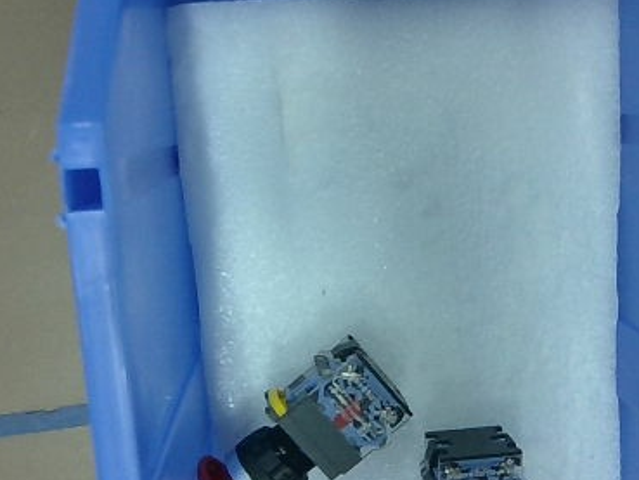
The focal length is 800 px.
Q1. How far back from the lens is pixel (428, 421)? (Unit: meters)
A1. approximately 0.325 meters

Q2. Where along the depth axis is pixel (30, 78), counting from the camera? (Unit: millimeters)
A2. approximately 325 millimeters

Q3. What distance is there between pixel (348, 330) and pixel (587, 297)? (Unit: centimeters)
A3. approximately 9.8 centimeters

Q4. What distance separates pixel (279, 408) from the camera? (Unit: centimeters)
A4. approximately 29.3 centimeters

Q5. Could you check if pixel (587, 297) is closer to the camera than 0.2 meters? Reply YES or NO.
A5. NO

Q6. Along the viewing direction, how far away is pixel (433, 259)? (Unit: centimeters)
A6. approximately 31.6 centimeters

